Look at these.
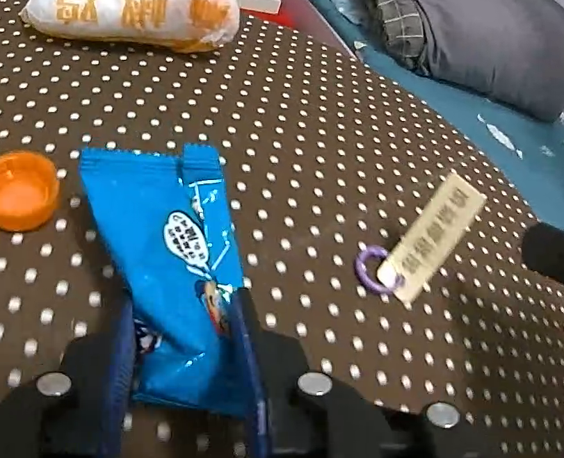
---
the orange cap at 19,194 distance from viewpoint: 12.8 cm.
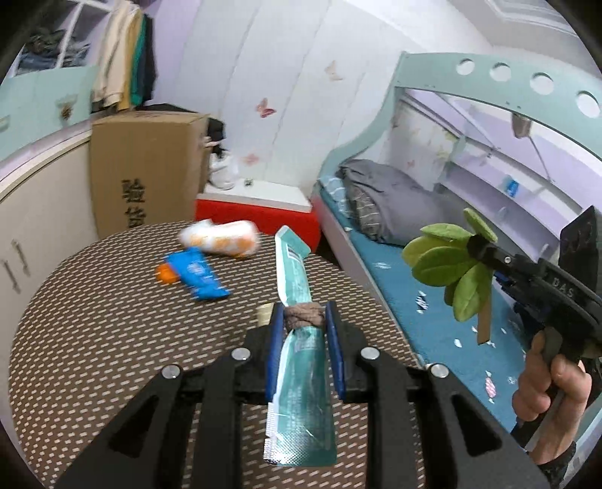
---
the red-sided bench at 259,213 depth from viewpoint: 128.4 cm.
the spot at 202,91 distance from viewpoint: 104.5 cm.
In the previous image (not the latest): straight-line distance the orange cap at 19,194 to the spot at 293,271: 10.6 cm.
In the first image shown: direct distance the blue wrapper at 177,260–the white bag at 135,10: 14.9 cm.
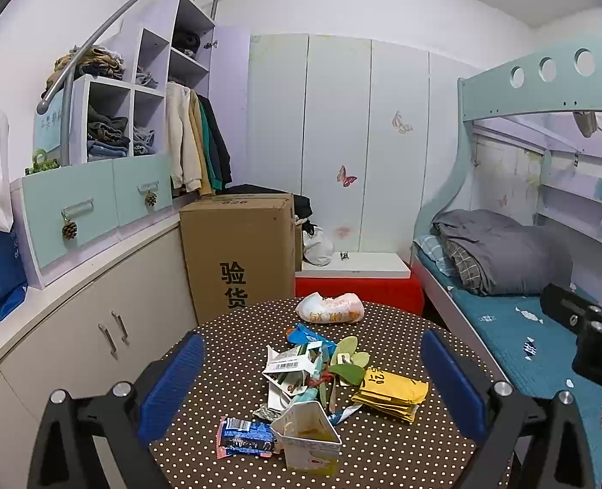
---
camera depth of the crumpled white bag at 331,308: 47.9 cm.
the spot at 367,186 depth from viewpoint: 160.7 cm.
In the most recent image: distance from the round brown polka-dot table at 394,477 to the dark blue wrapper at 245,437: 18.0 cm.
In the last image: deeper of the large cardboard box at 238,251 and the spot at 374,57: The spot at 374,57.
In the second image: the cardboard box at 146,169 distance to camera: 65.2 cm.
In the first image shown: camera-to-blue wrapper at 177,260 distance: 12.3 cm.
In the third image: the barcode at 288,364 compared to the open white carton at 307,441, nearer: The open white carton.
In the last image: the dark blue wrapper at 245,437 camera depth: 23.8 cm.
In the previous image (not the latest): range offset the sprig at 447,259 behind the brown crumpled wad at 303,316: 6.1 cm.
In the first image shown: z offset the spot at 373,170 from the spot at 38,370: 11.9 cm.
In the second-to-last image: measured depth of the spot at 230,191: 125.5 cm.
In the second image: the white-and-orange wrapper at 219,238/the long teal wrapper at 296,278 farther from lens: The white-and-orange wrapper.
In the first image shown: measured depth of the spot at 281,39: 28.7 cm.
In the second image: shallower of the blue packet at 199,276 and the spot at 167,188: The blue packet at 199,276.
